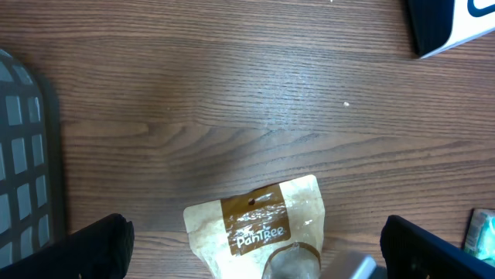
Question: For the next grasp on the teal plastic-wrapped packet located at x=480, y=237, shift left or shift right?
Answer: right

Question: What is the separation between the fingertips and the tan label located at x=255, y=210, in cm? Roughly is fine.
Answer: approximately 18 centimeters

Question: how far ahead of the gripper tips is the teal plastic-wrapped packet located at x=480, y=237 along its axis
Answer in cm. Roughly is fine.
Answer: approximately 15 centimeters

